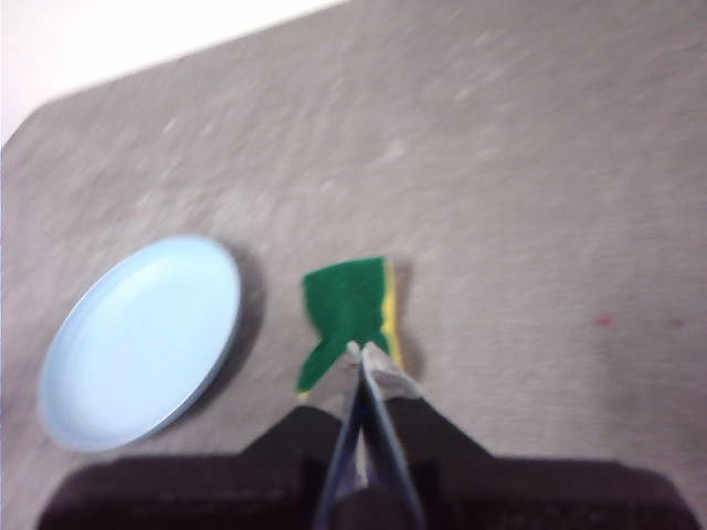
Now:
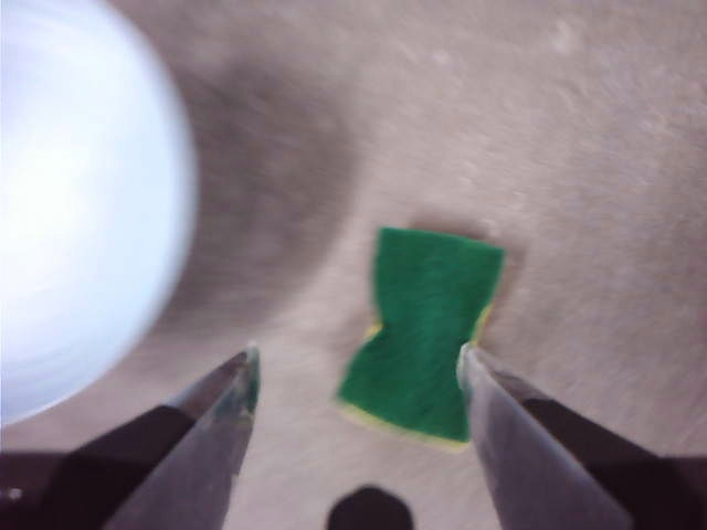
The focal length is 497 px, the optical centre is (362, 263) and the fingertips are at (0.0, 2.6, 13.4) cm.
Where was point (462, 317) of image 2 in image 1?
[370, 305]
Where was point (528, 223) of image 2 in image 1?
[406, 251]
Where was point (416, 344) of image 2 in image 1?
[343, 332]
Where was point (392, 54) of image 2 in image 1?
[296, 195]
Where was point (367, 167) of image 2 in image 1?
[294, 260]
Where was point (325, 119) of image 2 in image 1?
[262, 244]
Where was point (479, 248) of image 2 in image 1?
[369, 260]
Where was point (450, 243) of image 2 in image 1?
[348, 265]
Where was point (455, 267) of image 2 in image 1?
[356, 276]
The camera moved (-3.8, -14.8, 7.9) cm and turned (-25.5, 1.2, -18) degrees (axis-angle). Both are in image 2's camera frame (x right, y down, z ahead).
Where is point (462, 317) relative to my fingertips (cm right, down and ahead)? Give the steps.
Same point in image 1: (370, 305)
Lens distortion: small
With the camera's turn undone = (370, 305) rotated by (25.5, -1.2, 18) degrees = (382, 78)
Shift in y = 78 - 317 = -239 px
Pixels from centre = 78 - 263 = -185 px
Depth = (focal length · move down - pixels from centre · move ahead) / shift = (497 · (-14.8) - (-185) · 7.9) / (-239) = (-7355.6 - (-1461.5)) / (-239) = -5894.1 / (-239) = 24.7 cm
Right of the camera = (x - centre x) · depth / focal length = (462 - 362) · 24.7 / 497 = 5.0 cm
Down from the camera = (y - centre y) · depth / focal length = (317 - 263) · 24.7 / 497 = 2.7 cm
From the fingertips = (right, down, depth) - fingertips = (5.0, 2.7, 24.7) - (0.0, 2.6, 13.4) = (5.0, 0.1, 11.3) cm
Is that point where the fingertips would close? no
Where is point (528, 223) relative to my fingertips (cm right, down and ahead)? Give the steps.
Same point in image 1: (406, 251)
Lens distortion: small
With the camera's turn undone = (406, 251) rotated by (25.5, -1.2, 18) degrees = (439, 31)
Shift in y = 31 - 223 = -192 px
Pixels from centre = 31 - 263 = -232 px
Depth = (focal length · move down - pixels from centre · move ahead) / shift = (497 · (-14.8) - (-232) · 7.9) / (-192) = (-7355.6 - (-1832.8)) / (-192) = -5522.8 / (-192) = 28.8 cm
Right of the camera = (x - centre x) · depth / focal length = (528 - 362) · 28.8 / 497 = 9.6 cm
Down from the camera = (y - centre y) · depth / focal length = (223 - 263) · 28.8 / 497 = -2.3 cm
From the fingertips = (right, down, depth) - fingertips = (9.6, -2.3, 28.8) - (0.0, 2.6, 13.4) = (9.6, -4.9, 15.4) cm
Is that point where the fingertips would close? no
